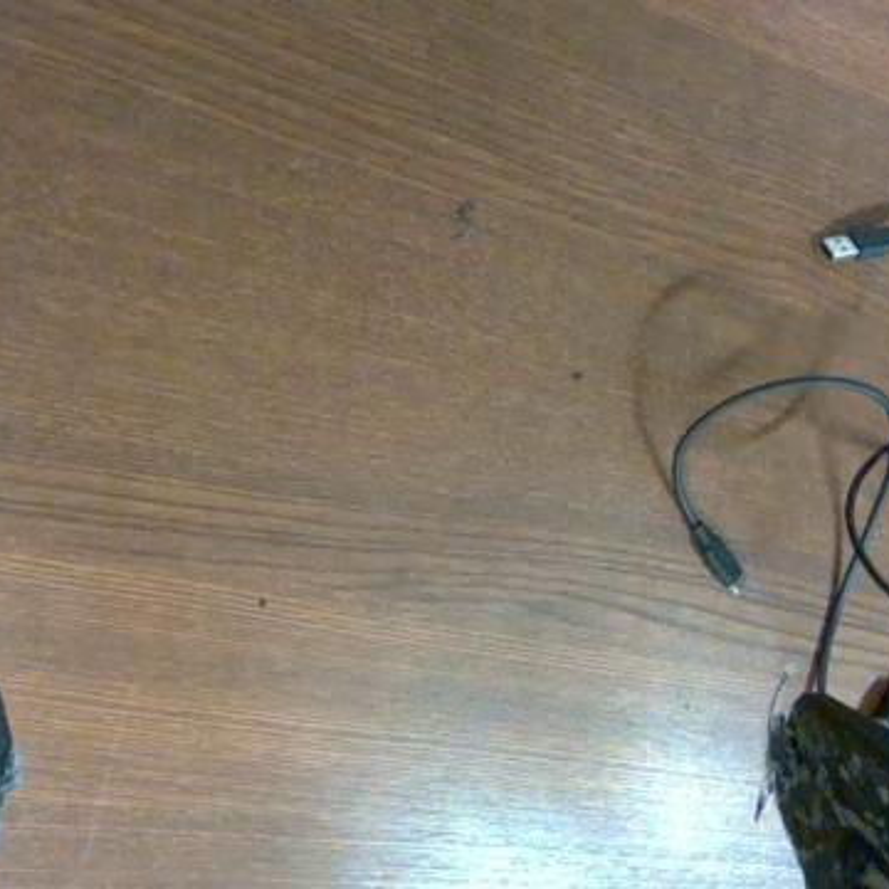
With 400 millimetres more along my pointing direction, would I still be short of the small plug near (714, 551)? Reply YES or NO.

NO

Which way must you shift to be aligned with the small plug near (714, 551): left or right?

Right

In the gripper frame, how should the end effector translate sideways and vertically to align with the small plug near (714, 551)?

144 millimetres right, then 141 millimetres down

